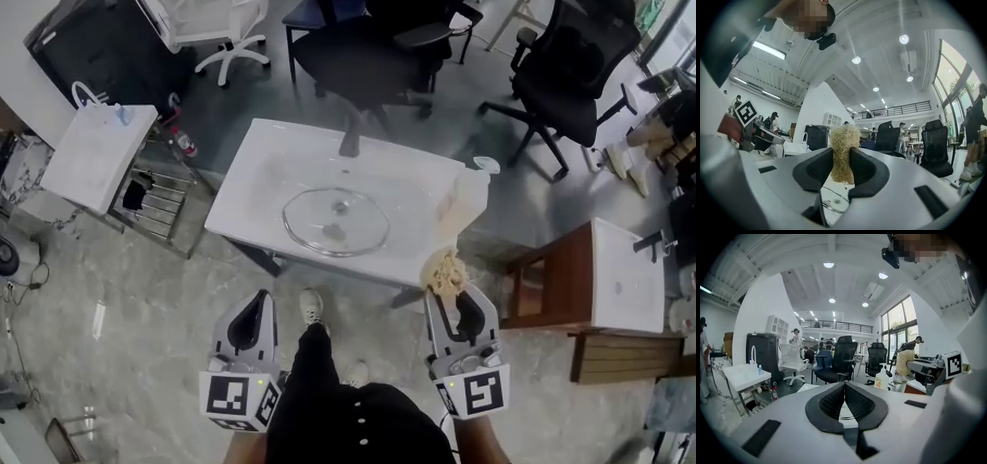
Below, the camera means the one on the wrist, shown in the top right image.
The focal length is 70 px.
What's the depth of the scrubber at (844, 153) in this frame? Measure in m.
0.09 meters
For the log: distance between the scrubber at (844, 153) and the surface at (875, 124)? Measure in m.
5.98 meters
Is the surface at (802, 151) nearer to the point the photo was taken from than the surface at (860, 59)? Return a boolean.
true
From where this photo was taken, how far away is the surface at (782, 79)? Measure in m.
2.12 meters
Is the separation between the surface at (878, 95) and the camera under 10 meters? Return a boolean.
true
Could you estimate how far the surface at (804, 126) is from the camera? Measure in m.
1.89 meters
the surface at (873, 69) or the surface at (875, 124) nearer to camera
the surface at (873, 69)
